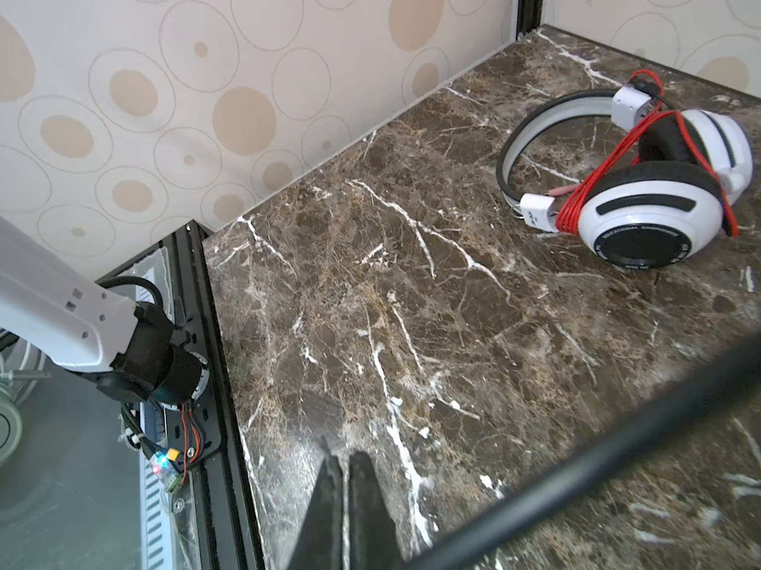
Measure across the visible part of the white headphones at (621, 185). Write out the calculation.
Real size ≈ 17.2 cm
Opposite edges: (592, 250), (661, 101)
Apparent size = √((661 - 592)² + (250 - 101)²) = 164 px
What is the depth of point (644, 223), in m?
0.28
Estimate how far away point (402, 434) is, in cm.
32.9
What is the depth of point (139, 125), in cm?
49.7
